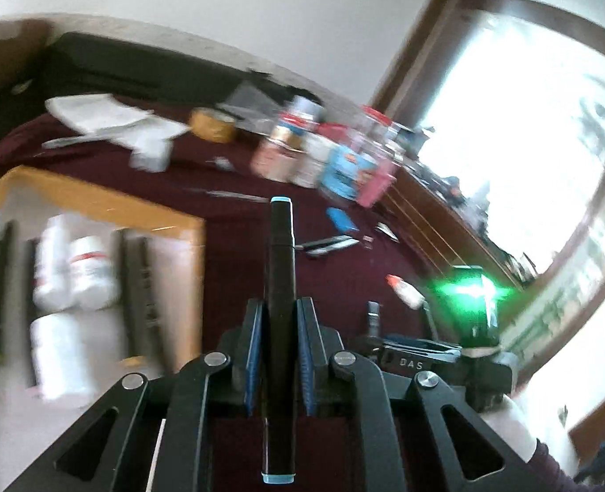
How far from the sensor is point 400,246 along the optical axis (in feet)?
1.985

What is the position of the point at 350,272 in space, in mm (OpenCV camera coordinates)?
(73, 40, 410)

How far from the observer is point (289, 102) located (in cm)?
146.2

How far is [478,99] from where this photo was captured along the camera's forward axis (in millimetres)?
1174

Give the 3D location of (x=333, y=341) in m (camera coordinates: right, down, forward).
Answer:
(0.011, 0.034, 0.091)

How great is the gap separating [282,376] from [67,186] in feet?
0.838

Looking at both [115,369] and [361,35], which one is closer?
[115,369]

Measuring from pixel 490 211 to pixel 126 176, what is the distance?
1.313 metres

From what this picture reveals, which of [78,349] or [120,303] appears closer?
[78,349]

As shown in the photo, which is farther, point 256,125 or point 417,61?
point 417,61

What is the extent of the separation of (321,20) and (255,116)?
33.51 inches

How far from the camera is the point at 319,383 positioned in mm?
71

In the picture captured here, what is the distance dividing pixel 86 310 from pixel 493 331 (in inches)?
12.59

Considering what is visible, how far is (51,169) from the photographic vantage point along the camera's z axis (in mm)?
226

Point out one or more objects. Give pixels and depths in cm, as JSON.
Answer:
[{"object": "tape roll", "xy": [213, 123], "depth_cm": 51.8}, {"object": "cardboard box", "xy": [93, 194], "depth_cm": 19.9}]

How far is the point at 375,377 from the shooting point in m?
0.068

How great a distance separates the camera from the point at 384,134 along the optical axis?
0.529 m

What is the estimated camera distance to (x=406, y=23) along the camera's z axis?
131.6 centimetres
